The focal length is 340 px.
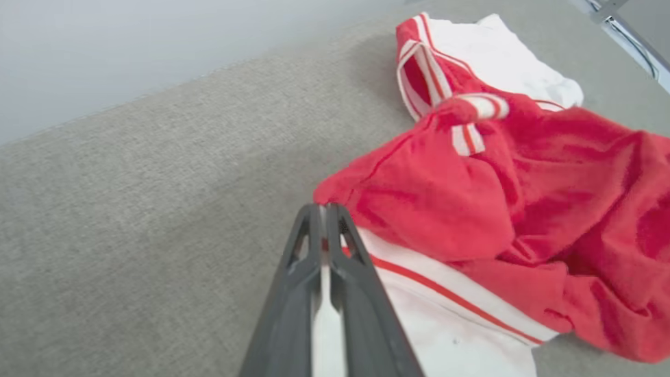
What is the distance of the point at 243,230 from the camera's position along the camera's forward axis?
192 mm

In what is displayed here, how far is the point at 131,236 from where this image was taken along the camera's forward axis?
17.6 cm

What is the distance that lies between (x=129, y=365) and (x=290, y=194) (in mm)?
115

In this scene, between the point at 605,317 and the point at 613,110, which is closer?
the point at 605,317

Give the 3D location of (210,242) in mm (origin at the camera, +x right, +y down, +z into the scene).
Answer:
(-68, 29, 185)

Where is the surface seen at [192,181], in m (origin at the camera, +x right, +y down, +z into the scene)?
(-0.085, -0.004, 0.198)

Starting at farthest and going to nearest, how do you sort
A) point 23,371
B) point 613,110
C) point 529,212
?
1. point 613,110
2. point 529,212
3. point 23,371

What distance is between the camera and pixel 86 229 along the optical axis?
0.17 meters

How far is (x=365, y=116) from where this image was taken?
256mm

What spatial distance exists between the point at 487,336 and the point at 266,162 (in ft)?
0.51

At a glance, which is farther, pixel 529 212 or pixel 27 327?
pixel 529 212

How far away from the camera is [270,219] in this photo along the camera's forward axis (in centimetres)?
19.9

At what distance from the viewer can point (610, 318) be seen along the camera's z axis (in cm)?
17.7

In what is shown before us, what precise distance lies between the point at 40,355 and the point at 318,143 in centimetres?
18.1

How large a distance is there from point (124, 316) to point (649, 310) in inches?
10.24

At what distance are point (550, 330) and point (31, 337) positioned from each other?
0.815 feet

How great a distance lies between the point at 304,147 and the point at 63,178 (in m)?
0.14

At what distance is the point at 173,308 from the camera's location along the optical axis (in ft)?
0.54

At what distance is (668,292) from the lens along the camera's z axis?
0.17 metres

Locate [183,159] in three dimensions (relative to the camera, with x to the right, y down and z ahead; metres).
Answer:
(-0.093, -0.018, 0.202)

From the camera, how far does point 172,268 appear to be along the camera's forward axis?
0.17 metres

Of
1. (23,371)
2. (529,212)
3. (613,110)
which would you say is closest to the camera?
(23,371)
